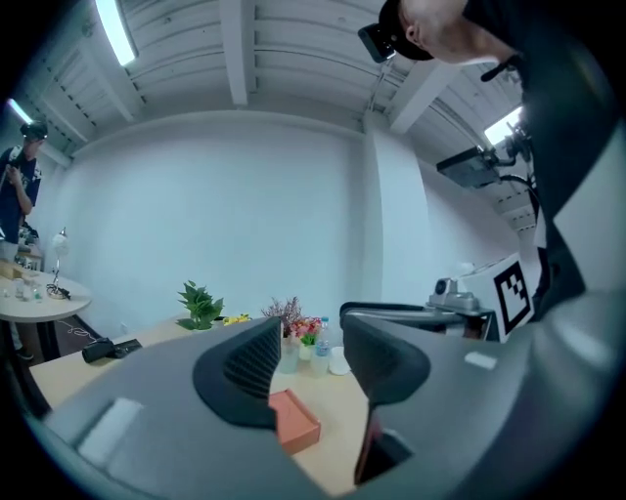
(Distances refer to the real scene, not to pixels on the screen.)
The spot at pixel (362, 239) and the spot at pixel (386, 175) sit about 55.9 cm from each other.
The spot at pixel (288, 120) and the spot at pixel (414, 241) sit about 154.4 cm from each other.
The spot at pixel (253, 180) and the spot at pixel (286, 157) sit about 34.3 cm from each other.
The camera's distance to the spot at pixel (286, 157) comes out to 113.2 cm.
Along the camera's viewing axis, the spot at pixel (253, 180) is 106.0 cm out.
